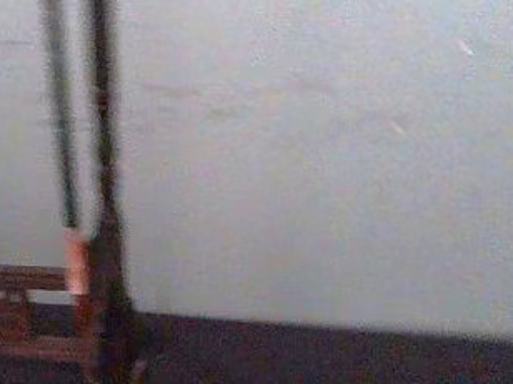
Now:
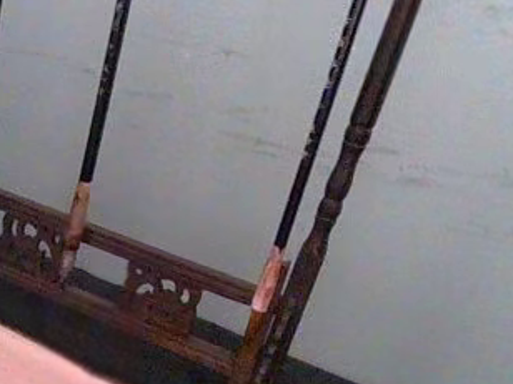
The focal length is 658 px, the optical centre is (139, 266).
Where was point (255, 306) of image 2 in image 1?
[73, 291]
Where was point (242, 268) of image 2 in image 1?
hidden
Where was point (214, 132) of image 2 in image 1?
[24, 125]
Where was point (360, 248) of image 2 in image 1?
[197, 192]
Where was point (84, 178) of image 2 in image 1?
out of view
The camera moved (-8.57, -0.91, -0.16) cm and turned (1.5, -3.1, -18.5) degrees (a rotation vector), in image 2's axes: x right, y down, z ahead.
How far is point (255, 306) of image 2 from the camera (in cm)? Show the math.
Same point in image 1: (73, 291)
Lens distortion: small
Corrected for the turn = (73, 291) rotated by (-1.5, 3.1, 18.5) degrees = (101, 291)
Parallax in x = 101 - 255 = -154 px
Pixels from centre = 101 - 139 = -38 px
Depth = (focal length × move right - pixels from centre × move ahead) / parallax = (658 × (-8.57) - (-38) × (-0.16)) / (-154) = (-5639.06 - 6.08) / (-154) = -5645.14 / (-154) = 36.7 cm
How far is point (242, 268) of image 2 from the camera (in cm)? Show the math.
Same point in image 1: hidden, so can't triangulate
Depth by eye ≈ 55.4 cm
